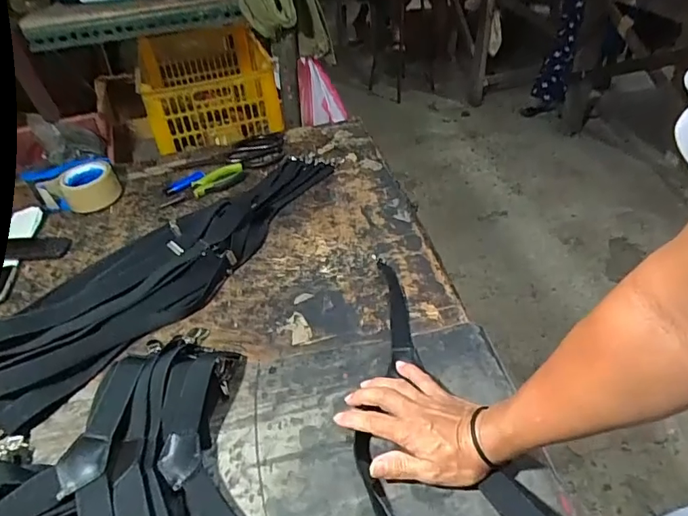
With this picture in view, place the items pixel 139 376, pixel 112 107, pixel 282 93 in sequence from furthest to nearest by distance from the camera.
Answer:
pixel 112 107 → pixel 282 93 → pixel 139 376

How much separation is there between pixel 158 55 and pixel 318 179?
641 mm

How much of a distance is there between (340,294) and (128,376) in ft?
0.916

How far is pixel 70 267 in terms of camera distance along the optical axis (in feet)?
2.479

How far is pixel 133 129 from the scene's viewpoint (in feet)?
4.488

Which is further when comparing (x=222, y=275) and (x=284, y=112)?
(x=284, y=112)

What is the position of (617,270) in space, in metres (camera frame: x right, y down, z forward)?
(1.011, 0.046, 1.831)

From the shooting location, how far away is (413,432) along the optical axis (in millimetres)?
474

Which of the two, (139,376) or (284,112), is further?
(284,112)

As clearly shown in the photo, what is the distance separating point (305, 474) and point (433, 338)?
0.217m

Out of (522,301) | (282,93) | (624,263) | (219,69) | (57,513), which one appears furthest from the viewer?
(624,263)

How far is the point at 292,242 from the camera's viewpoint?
29.86 inches

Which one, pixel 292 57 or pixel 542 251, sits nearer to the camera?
pixel 292 57

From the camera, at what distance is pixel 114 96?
4.820 ft

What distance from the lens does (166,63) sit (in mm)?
1233

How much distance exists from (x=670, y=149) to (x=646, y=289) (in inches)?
98.18

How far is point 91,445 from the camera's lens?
45.6cm

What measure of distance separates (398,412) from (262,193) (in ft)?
1.508

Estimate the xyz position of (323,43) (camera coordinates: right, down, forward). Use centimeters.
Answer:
(-3.8, -39.1, 90.5)

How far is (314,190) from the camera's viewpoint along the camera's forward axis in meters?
0.845

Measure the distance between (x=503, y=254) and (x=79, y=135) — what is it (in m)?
1.468

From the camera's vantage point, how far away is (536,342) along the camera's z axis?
1.583m

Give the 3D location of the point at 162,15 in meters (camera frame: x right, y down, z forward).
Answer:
(-0.294, -0.393, 0.805)
